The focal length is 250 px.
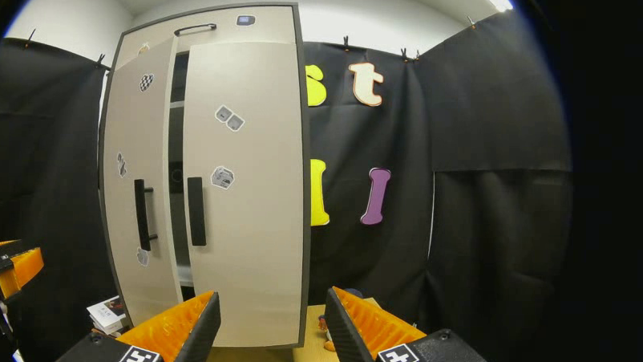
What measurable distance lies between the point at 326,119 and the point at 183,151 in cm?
72.2

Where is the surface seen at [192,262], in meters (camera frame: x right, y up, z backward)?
(-0.246, -0.179, -0.400)

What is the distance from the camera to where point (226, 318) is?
1.397 feet

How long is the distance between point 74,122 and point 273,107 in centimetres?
85.5

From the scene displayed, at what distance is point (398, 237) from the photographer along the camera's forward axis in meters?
1.116

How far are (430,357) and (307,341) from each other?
2.494 feet

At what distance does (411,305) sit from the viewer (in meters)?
1.143

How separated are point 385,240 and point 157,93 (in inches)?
43.19

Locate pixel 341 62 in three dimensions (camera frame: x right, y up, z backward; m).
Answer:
(0.135, 0.661, -1.041)

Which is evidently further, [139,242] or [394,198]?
[394,198]

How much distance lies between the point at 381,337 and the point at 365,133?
1.048 meters

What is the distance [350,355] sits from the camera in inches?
3.23

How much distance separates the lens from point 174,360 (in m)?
0.053

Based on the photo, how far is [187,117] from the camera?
40.4 cm

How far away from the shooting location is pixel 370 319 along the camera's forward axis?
103 mm

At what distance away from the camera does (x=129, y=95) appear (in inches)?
15.28

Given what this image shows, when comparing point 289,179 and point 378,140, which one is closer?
point 289,179

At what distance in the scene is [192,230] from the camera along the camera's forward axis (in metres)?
0.384

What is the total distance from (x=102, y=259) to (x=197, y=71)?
0.904 metres

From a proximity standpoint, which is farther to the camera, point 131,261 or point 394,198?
point 394,198

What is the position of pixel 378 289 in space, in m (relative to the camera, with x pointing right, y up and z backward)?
(0.322, -0.605, -1.107)
